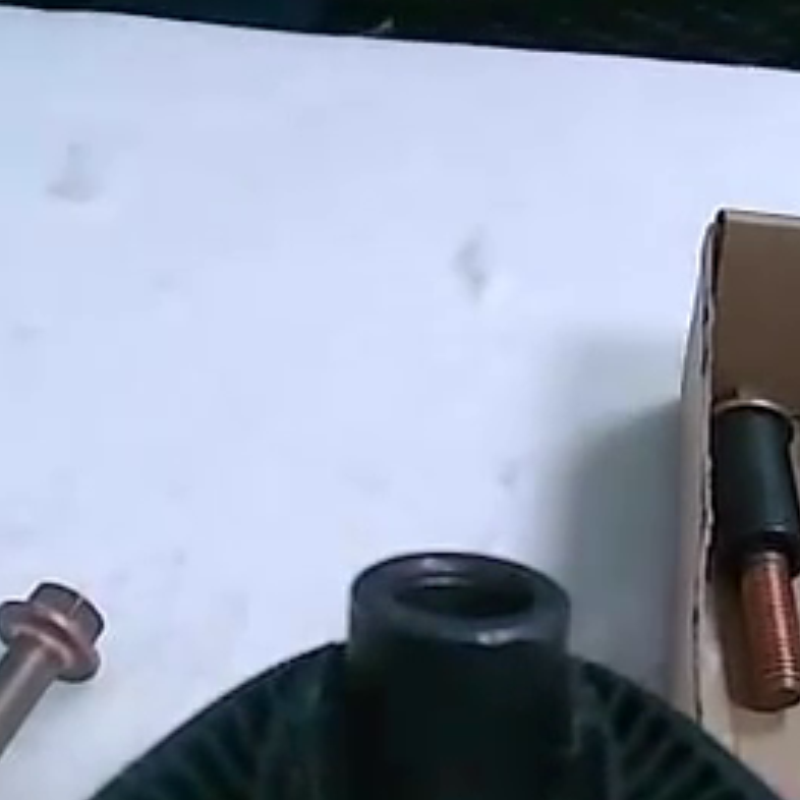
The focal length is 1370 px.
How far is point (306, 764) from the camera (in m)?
0.116
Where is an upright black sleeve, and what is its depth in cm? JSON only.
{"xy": [453, 789], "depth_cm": 11.7}
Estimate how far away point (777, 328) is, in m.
0.302
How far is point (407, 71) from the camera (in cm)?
44.2
